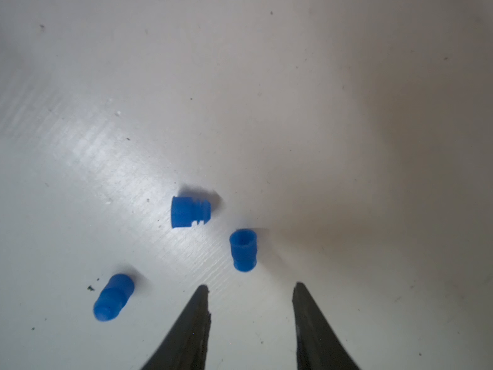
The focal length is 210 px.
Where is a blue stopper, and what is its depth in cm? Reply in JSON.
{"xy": [117, 292], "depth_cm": 12.1}
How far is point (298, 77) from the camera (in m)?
0.115
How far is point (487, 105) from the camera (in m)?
0.130
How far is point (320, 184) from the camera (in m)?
0.130
